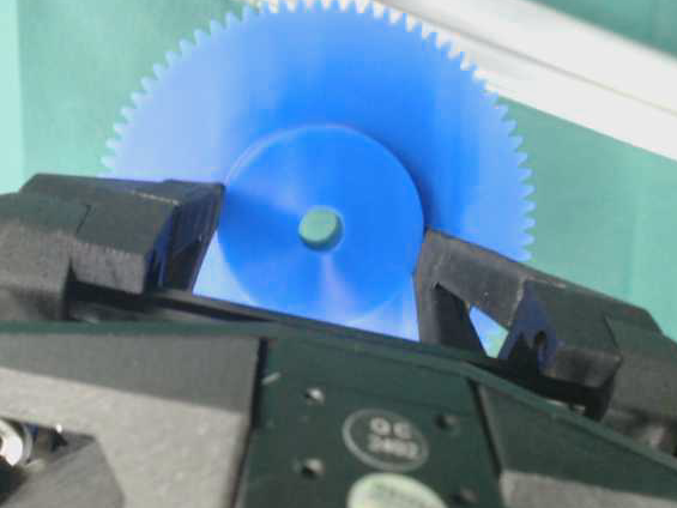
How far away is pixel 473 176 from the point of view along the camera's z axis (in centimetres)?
18.2

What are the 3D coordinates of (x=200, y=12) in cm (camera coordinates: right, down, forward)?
(-4.7, -8.2, 26.6)

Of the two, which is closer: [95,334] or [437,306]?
[95,334]

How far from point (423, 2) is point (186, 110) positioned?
0.11m

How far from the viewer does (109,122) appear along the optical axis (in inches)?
10.81

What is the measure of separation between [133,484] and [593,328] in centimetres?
7.8

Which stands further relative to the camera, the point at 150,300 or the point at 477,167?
the point at 477,167

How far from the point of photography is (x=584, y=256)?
0.29 meters

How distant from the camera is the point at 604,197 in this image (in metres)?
0.28

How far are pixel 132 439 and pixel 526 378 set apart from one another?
6.9cm

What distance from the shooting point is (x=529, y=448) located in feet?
0.31

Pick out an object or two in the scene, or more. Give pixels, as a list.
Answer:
- gear (322, 132)

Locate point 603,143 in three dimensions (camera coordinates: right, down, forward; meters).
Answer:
(0.093, -0.039, 0.278)

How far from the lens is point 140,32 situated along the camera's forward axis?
0.879ft

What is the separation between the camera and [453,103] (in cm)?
18.0

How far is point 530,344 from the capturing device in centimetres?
13.5

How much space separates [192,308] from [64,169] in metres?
0.17

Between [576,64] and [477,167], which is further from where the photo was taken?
[576,64]
